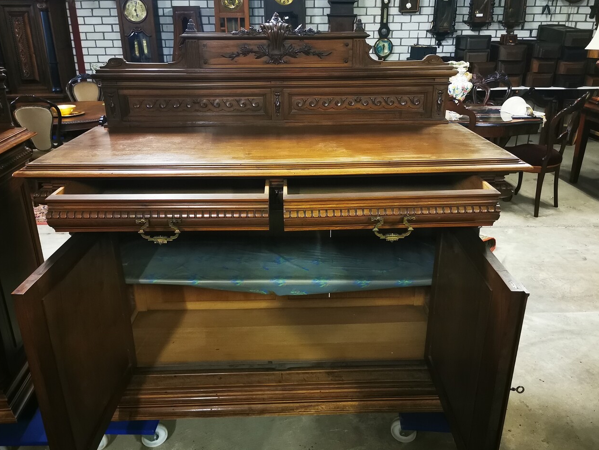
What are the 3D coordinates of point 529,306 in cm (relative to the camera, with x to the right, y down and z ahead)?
(119, 42, 237)

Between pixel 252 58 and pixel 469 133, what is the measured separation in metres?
0.79

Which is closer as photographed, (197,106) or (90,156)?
(90,156)

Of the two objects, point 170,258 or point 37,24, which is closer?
point 170,258

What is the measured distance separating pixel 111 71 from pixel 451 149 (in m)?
1.15

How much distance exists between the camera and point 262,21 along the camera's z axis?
5.61m

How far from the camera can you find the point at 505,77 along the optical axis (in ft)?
15.4

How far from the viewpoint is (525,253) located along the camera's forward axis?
2.94 meters

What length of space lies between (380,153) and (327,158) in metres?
0.16

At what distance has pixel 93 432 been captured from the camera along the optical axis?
127 centimetres

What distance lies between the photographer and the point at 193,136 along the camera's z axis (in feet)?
4.98

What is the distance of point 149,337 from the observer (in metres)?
1.78

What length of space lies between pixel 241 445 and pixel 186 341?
43 cm

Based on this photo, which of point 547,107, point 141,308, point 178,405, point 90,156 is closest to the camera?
point 90,156

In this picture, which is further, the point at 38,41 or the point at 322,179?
the point at 38,41

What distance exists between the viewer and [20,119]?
347 cm

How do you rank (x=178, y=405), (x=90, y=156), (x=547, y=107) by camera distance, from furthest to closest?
1. (x=547, y=107)
2. (x=178, y=405)
3. (x=90, y=156)

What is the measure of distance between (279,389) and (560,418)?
3.44 ft

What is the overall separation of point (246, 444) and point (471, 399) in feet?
2.67

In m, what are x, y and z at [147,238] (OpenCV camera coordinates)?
(-0.41, 0.03, 1.21)

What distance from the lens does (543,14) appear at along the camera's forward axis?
585 centimetres

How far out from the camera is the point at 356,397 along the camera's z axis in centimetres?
159

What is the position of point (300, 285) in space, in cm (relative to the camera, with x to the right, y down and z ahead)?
(0, 21, 158)
